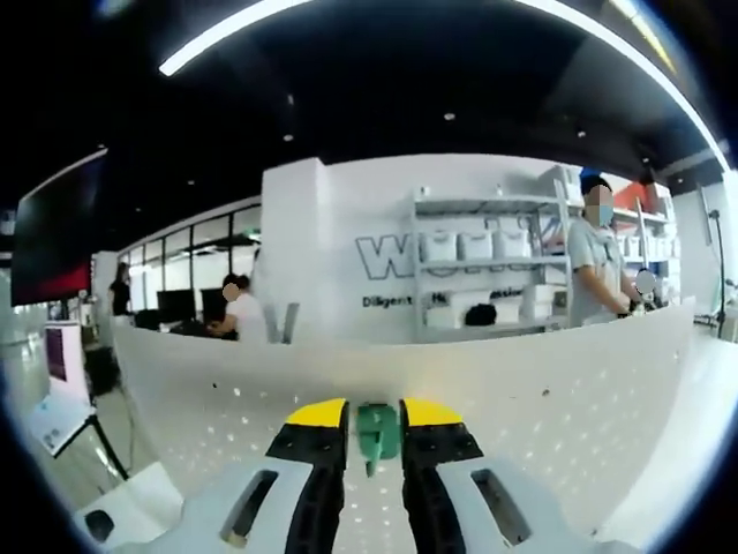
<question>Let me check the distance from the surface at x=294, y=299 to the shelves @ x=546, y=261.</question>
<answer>251 cm</answer>
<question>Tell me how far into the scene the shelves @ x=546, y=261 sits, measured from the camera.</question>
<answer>181 cm</answer>
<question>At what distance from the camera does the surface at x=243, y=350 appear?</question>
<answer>14 cm</answer>
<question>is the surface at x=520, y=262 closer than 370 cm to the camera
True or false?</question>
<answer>true</answer>
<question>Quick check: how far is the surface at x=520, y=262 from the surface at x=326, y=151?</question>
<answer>227 cm</answer>
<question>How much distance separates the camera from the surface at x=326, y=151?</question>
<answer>239 cm</answer>
